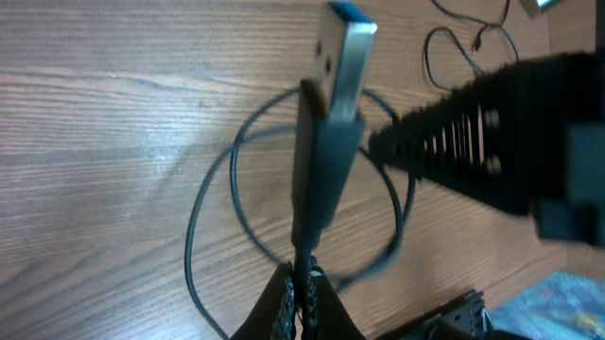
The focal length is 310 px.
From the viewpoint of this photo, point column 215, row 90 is 33.5 centimetres away.
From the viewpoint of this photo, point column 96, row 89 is 27.9 centimetres away.
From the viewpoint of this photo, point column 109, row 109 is 28.4 centimetres away.
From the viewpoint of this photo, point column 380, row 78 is 46.0 centimetres away.
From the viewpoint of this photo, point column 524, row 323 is 88.5 centimetres away.
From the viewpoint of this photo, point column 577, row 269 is 75.8 centimetres away.
